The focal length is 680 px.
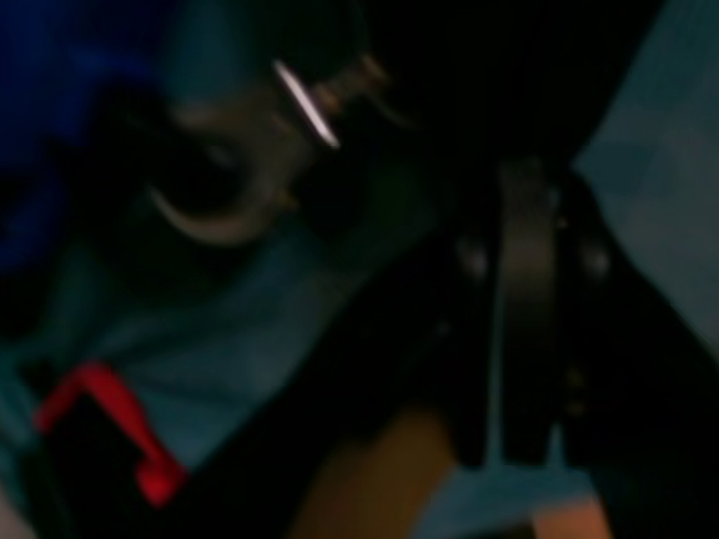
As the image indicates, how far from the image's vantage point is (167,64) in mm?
194

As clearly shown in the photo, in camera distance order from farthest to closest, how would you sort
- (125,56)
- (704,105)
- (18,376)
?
(18,376) → (125,56) → (704,105)

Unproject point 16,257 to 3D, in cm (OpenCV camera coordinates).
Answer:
(-8.6, -0.3, 20.2)

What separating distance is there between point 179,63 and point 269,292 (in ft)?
0.21

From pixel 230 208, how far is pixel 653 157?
0.10m

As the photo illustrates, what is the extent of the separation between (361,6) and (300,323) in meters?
0.08

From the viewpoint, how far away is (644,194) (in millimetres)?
146

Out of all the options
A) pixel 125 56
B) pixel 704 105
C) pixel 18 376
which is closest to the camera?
pixel 704 105

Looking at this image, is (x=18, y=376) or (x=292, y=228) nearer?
(x=292, y=228)

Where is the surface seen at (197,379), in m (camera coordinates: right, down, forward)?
(-0.045, 0.033, 0.216)

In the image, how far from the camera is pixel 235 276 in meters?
0.20

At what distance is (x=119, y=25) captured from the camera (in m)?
0.17

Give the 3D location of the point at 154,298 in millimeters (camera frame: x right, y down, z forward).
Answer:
(-57, 9, 215)

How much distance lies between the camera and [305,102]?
0.510ft

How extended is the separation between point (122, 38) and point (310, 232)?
0.202ft

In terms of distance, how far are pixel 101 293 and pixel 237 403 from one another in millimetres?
51

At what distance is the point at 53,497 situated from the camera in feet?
0.75

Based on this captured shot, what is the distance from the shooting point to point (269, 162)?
161 millimetres

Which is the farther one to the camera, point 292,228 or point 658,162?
point 292,228

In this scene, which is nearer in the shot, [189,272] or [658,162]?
[658,162]

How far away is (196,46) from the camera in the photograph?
190 millimetres

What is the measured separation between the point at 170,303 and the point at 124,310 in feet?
0.05

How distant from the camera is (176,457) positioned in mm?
226
